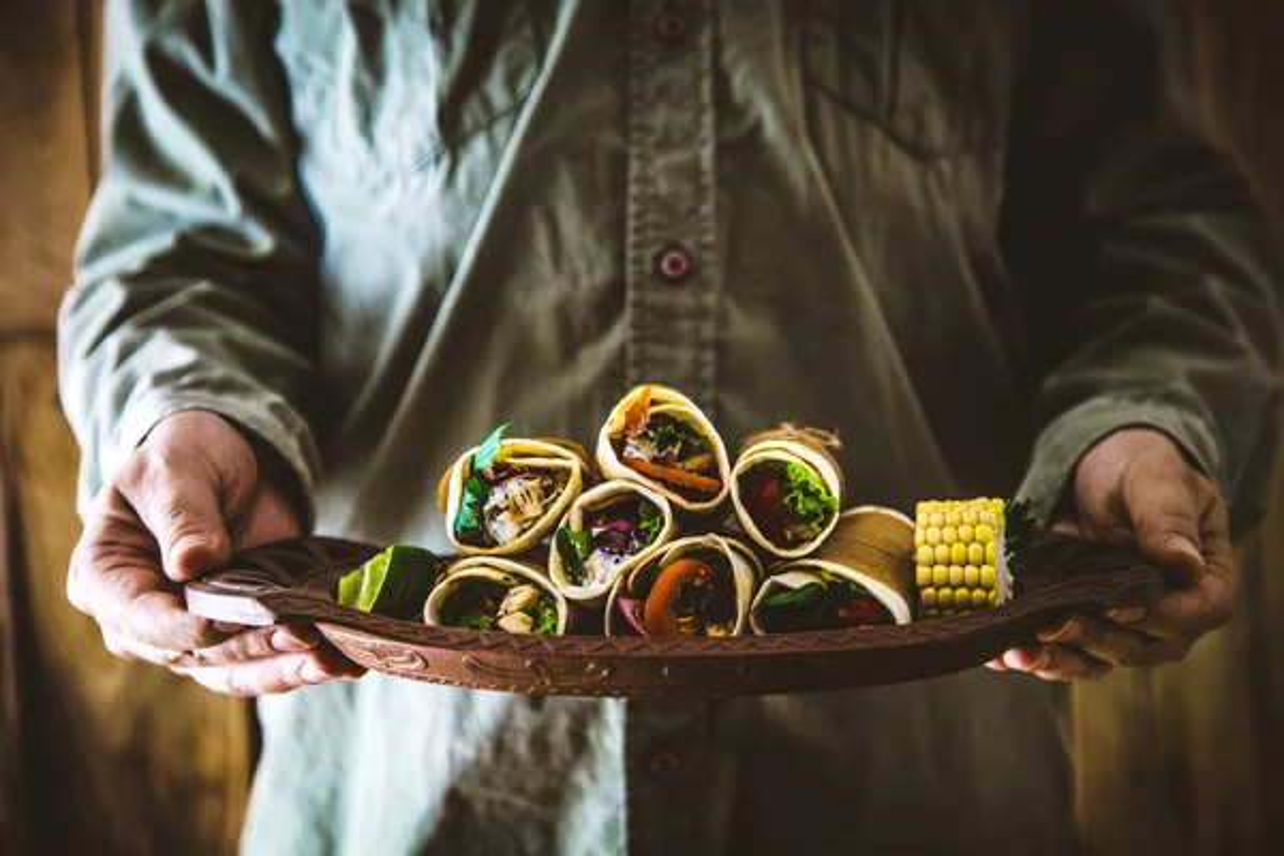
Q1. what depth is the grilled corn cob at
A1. Close to 85.8cm.

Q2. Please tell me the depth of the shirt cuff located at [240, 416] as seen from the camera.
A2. Approximately 94.6cm.

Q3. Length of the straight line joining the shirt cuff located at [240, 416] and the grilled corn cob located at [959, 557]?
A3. 36.2cm or so.

